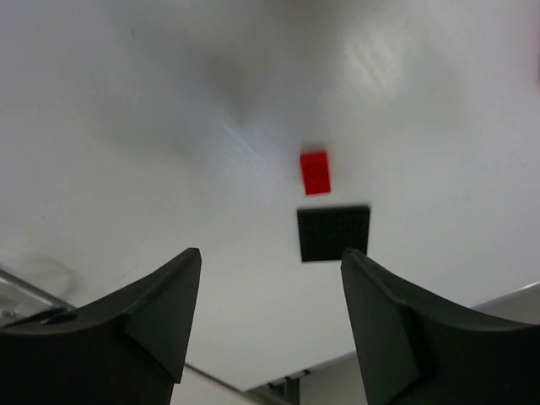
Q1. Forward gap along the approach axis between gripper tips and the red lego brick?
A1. 6.1 cm

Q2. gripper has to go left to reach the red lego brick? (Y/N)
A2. N

